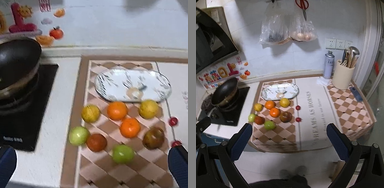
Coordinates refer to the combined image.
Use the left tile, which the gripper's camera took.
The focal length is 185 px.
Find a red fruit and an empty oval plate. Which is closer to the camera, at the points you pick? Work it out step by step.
Red fruit: pixel (96, 141), depth ≈ 48.4 cm
Empty oval plate: pixel (132, 85), depth ≈ 66.7 cm
Compare the depths: 48.4 < 66.7
Closer: red fruit
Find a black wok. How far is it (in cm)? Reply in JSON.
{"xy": [2, 66], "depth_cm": 67.5}
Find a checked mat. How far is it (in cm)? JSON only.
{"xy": [120, 177], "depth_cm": 44.9}
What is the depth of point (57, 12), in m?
0.669
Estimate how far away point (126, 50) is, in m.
0.772
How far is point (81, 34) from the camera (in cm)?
74.3
